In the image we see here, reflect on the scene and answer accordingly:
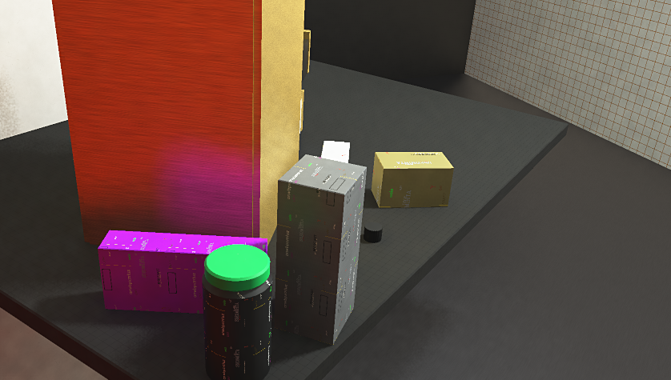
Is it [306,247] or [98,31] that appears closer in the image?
[306,247]

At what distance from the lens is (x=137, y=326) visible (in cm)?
70.8

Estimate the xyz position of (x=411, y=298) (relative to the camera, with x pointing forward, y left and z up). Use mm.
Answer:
(2034, -247, -350)

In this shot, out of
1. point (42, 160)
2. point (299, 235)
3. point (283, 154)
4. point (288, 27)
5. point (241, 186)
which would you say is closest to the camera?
point (299, 235)

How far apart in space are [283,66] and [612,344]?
5.002 ft

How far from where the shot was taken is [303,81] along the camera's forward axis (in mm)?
1567

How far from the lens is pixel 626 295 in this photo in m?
2.123

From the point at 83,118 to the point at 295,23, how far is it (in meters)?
0.314

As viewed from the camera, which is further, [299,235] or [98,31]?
[98,31]

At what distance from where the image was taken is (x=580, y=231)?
2.499m

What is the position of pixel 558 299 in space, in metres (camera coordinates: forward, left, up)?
(2.078, -0.737, -0.363)

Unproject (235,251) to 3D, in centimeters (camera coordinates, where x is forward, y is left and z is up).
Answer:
(61.0, 9.7, -6.0)

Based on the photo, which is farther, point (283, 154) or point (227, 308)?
point (283, 154)

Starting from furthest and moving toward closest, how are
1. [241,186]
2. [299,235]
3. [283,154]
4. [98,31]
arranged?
[283,154]
[241,186]
[98,31]
[299,235]

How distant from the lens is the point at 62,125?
121.6 cm

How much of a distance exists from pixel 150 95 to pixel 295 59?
0.251 m

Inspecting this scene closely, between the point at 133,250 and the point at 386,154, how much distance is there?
17.95 inches

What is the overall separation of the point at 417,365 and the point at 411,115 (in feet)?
2.467

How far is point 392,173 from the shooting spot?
0.969 meters

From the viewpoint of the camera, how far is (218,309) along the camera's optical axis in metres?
0.585

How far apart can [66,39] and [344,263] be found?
0.411 m

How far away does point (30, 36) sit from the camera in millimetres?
1126

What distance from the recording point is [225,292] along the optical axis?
57.8cm
